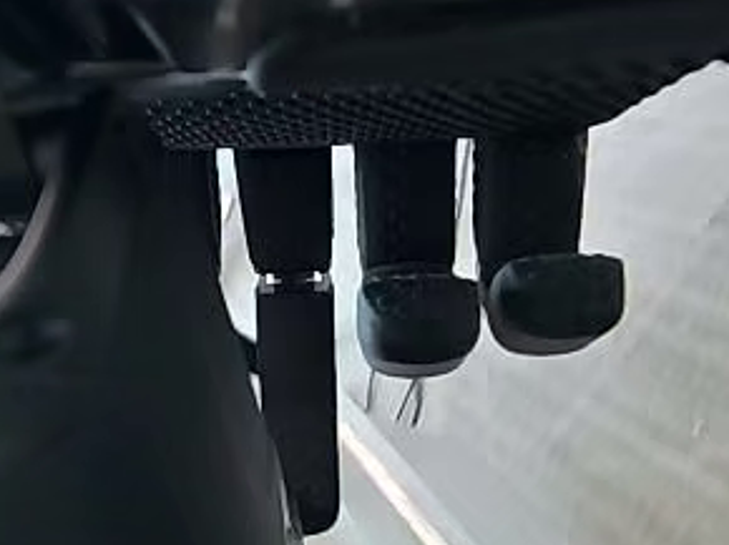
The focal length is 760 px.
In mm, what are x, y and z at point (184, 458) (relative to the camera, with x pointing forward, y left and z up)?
(60, 15, -15)

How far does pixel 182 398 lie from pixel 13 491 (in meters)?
0.014

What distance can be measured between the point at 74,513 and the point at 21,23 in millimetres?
34

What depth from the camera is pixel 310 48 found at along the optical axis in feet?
0.188

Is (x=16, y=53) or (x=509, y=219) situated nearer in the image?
(x=16, y=53)

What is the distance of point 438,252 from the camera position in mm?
142

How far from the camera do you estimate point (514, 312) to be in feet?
0.406

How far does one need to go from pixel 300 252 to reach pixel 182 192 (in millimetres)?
71

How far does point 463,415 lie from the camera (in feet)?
3.275

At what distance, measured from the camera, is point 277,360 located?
0.452 ft

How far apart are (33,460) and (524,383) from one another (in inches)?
36.57

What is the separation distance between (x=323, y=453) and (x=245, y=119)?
87mm

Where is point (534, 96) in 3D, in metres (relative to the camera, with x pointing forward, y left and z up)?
(0.071, -0.015, 0.015)

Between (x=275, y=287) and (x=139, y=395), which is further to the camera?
(x=275, y=287)

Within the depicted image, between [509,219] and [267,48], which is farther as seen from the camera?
[509,219]

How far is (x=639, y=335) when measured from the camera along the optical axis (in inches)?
33.38

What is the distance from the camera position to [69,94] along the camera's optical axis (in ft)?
0.182

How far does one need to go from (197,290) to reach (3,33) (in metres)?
0.023

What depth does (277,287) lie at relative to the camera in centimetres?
13.8

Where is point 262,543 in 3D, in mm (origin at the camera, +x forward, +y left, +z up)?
(71, 10, -27)

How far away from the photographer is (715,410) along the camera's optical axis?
72.6 cm
